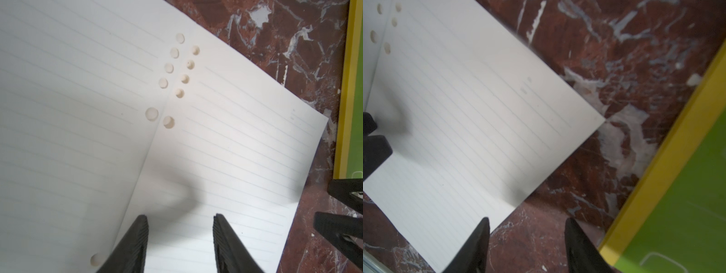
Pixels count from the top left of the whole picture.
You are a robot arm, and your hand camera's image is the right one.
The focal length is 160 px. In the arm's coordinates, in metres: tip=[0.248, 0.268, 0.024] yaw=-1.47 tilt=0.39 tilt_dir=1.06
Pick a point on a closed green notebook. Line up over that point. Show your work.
Closed green notebook: pixel (693, 199)
Spot straight below the gripper: (535, 205)
Error right in the image ≈ 0.079 m
Error up in the image ≈ 0.027 m
Image right, in the arm's axes = (cos(yaw), sin(yaw)) = (cos(-1.47), sin(-1.47)) = (0.101, -0.995)
Image up, in the arm's axes = (-sin(yaw), cos(yaw)) = (0.995, 0.101)
Move = error right * image right + error up * image up = 0.079 * (0.101, -0.995) + 0.027 * (0.995, 0.101) = (0.035, -0.076) m
Target = tip + move = (0.248, 0.268) + (0.035, -0.076) = (0.283, 0.192) m
Length of the move = sqrt(0.035^2 + (-0.076)^2) = 0.084 m
Lined up already (within 0.02 m)? 0.084 >= 0.02, so no
